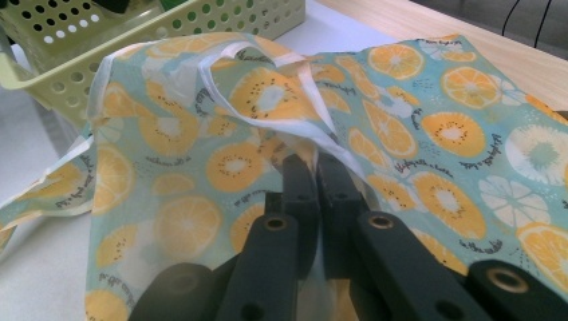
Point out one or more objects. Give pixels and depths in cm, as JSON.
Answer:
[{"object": "orange-slice print cloth bag", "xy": [415, 133], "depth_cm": 22.7}, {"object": "perforated basket wall", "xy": [168, 26], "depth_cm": 24.4}]

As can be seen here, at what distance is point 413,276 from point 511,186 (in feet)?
0.625

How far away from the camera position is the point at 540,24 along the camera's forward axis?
1.185 meters

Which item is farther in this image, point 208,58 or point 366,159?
point 366,159

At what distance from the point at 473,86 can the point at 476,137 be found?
0.057m

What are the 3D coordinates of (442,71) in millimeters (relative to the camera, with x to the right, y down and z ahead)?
(143, -80, 260)

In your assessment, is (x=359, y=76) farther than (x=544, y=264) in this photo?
Yes

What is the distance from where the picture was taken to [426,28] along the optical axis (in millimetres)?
343

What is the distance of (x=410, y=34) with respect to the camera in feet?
1.110

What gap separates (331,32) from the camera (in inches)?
13.13

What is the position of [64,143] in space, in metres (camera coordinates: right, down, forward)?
(-0.211, -0.016, 0.279)

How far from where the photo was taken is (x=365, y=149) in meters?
0.224

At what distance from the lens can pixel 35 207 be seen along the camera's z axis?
211mm

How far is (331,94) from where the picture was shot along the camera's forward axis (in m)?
0.254

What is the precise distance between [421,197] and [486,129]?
0.265 ft

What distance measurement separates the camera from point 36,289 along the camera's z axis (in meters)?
0.199

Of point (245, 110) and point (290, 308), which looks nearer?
point (290, 308)

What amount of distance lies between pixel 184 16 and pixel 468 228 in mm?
269
